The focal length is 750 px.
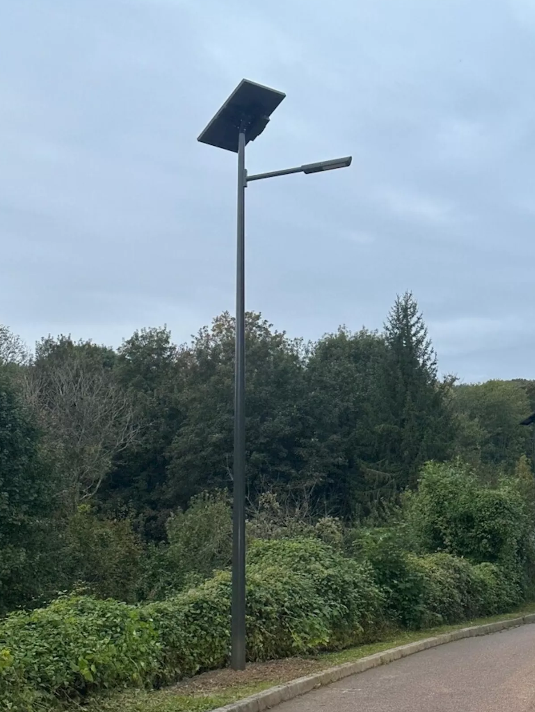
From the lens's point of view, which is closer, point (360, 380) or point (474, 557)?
point (474, 557)

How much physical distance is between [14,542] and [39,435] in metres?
3.43

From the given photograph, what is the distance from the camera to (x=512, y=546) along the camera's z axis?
76.5ft

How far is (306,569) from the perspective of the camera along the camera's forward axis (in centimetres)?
1170

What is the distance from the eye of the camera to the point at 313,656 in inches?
390

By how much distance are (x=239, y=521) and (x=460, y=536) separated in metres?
15.4

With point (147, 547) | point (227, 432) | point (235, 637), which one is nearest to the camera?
point (235, 637)

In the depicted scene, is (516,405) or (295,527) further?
(516,405)

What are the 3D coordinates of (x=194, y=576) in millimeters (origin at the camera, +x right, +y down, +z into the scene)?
(-1406, 4237, 14313)

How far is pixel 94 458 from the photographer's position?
34632 millimetres

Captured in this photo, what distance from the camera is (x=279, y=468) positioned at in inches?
1595

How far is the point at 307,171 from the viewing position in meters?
9.25

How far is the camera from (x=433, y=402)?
44.2m

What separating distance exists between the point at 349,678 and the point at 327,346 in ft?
133

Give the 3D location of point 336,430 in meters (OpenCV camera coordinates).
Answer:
(4.09, 4.38, 43.91)

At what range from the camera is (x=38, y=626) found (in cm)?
691

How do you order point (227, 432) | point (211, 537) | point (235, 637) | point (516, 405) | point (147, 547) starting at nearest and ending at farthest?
1. point (235, 637)
2. point (211, 537)
3. point (147, 547)
4. point (227, 432)
5. point (516, 405)

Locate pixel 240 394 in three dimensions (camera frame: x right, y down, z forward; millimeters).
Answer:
(-323, 468, 9020)

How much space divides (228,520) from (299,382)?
61.0 feet

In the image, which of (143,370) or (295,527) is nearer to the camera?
(295,527)

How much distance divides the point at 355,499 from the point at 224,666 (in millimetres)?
33936

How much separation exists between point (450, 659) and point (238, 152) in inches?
304

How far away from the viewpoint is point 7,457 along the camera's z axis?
21947 mm
